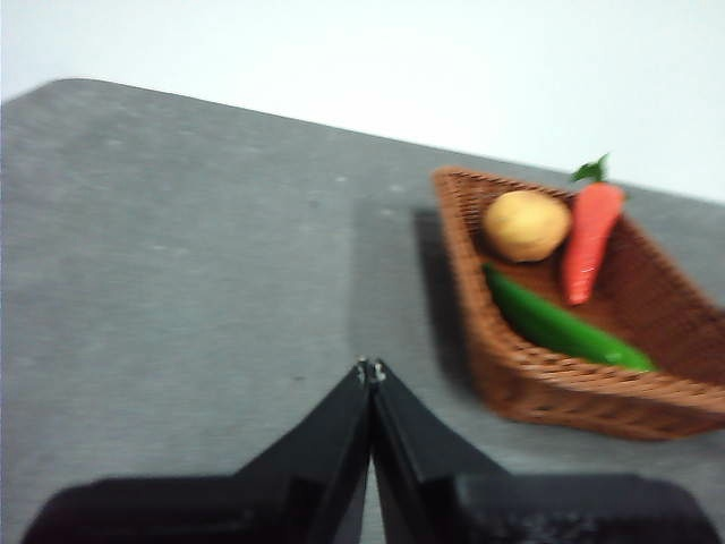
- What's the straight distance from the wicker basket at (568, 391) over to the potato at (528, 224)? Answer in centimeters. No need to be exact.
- 19 centimeters
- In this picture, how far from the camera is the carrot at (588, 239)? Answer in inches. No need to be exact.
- 18 inches
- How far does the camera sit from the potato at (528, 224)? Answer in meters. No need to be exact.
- 0.44 meters
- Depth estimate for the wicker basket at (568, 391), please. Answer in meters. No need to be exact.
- 0.27 meters
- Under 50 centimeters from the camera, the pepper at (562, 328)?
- Yep
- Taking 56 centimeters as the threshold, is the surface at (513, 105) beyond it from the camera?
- Yep
